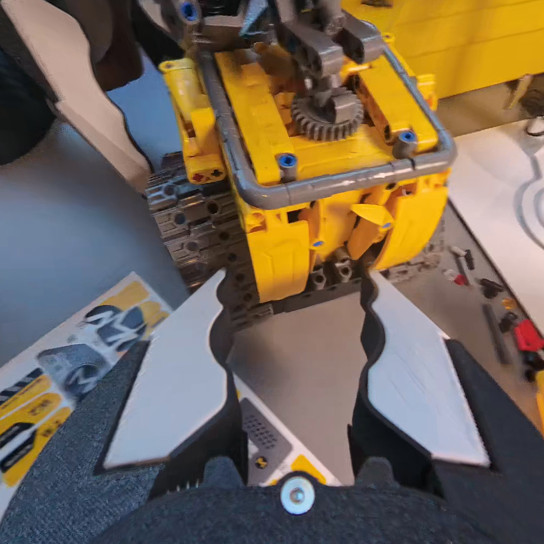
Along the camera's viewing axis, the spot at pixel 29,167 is 27.0 cm out.
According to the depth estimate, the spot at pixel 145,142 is 28.3 cm from the camera.
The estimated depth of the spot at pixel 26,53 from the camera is 15.9 cm.
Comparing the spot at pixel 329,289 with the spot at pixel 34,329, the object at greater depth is the spot at pixel 34,329.
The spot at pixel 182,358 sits 8.5 cm from the camera.
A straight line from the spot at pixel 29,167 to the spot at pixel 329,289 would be 26.0 cm long.
